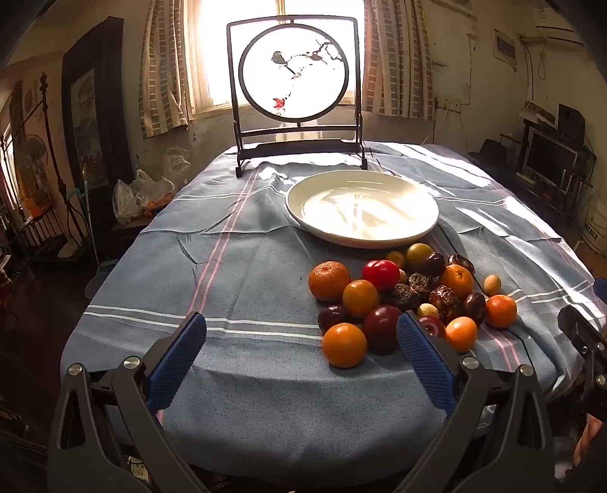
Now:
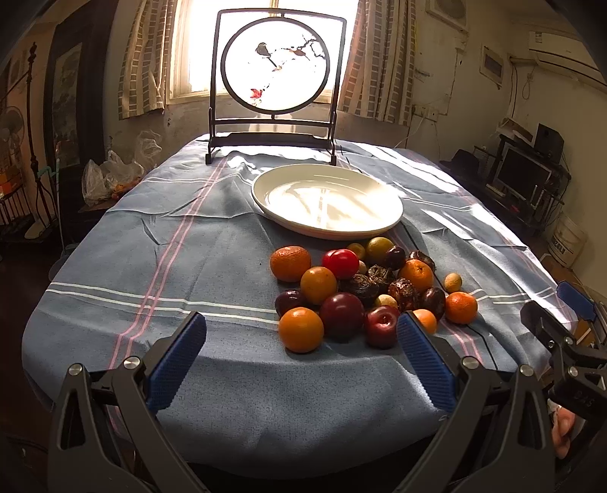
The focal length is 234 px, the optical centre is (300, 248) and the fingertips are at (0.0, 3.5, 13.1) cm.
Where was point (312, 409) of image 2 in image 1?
[355, 423]
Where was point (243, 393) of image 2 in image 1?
[288, 410]
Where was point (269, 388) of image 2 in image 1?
[314, 405]
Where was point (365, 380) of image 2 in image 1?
[408, 392]
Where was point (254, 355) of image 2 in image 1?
[298, 372]
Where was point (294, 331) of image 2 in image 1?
[338, 347]
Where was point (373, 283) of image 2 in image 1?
[414, 292]
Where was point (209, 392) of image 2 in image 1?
[254, 410]
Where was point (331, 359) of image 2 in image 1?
[375, 373]
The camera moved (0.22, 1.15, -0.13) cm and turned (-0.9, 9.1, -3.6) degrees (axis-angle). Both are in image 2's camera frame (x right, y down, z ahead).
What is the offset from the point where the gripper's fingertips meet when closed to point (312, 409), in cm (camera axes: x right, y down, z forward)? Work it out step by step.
In image 1: (355, 423)
Lens distortion: too large to triangulate
Estimated depth ≈ 13.6 cm
Right of the camera ≈ 0.8 cm
Down from the camera ≈ 11.2 cm
From the fingertips = (right, down, depth) − fingertips = (0.8, 11.2, 13.6) − (0.0, 3.5, 13.1) = (0.8, 7.7, 0.5) cm
Would the fingertips close on that exact spot? no
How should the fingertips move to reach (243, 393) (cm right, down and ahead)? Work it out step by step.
In image 1: (288, 410)
Lens distortion: too large to triangulate
Estimated depth ≈ 14.4 cm
Right of the camera ≈ -4.2 cm
Down from the camera ≈ 10.6 cm
From the fingertips = (right, down, depth) − fingertips = (-4.2, 10.6, 14.4) − (0.0, 3.5, 13.1) = (-4.2, 7.1, 1.3) cm
Would the fingertips close on that exact spot? no
